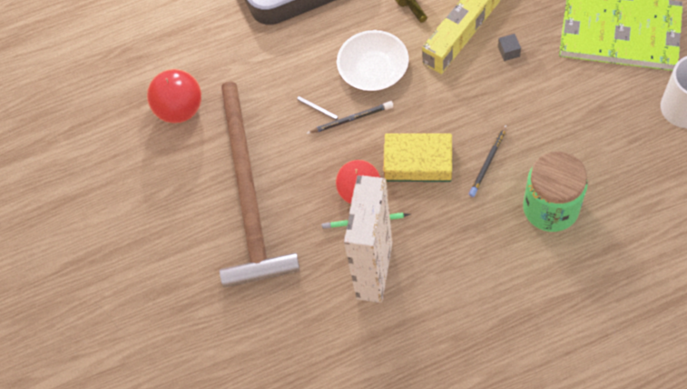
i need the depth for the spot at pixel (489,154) 1.39 meters
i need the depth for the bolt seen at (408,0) 1.51 meters
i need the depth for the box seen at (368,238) 1.14 meters
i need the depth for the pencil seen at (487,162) 1.39 meters
